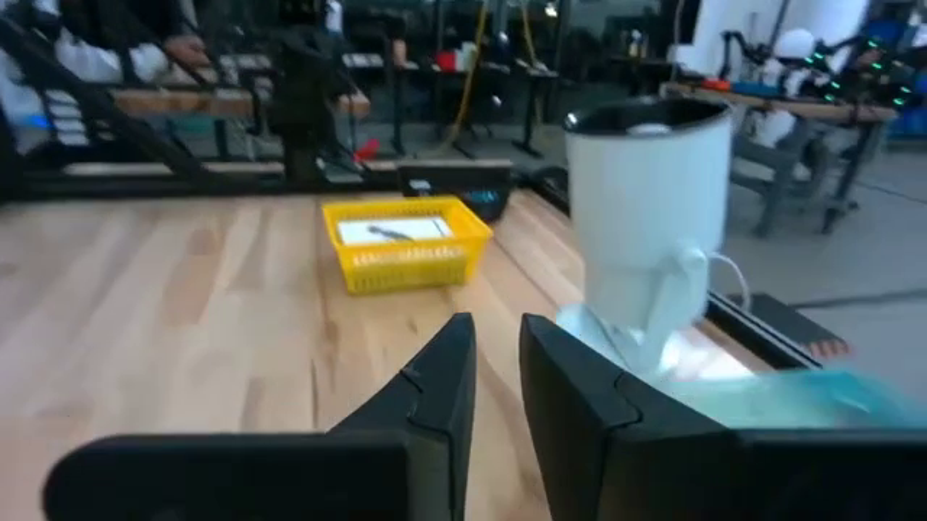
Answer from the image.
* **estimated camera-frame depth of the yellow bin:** 0.442 m.
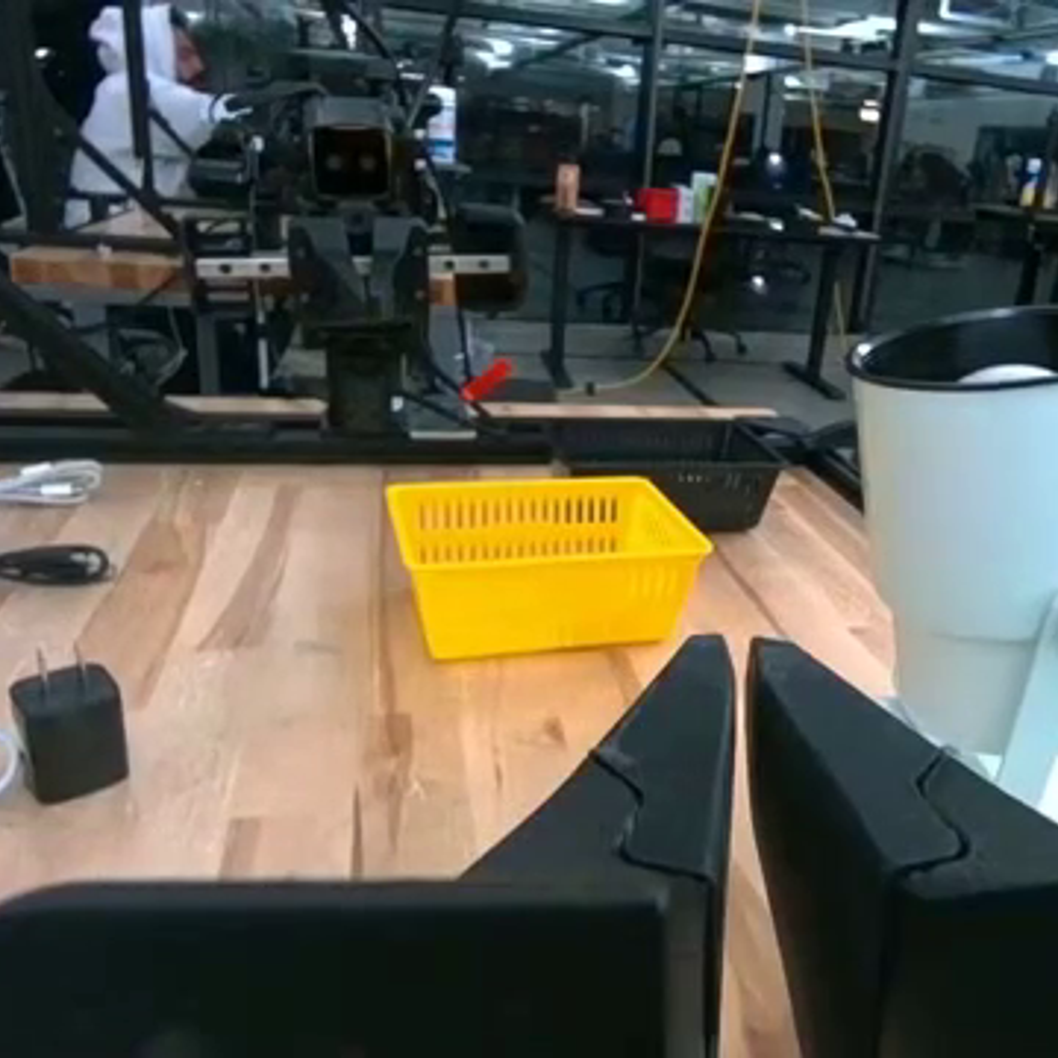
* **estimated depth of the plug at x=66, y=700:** 0.344 m.
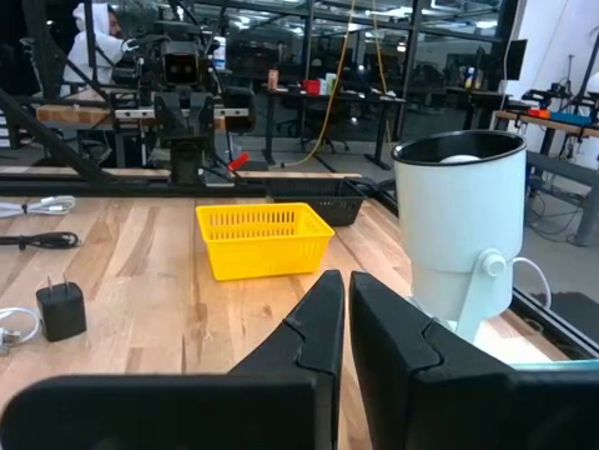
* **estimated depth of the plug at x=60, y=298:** 0.344 m.
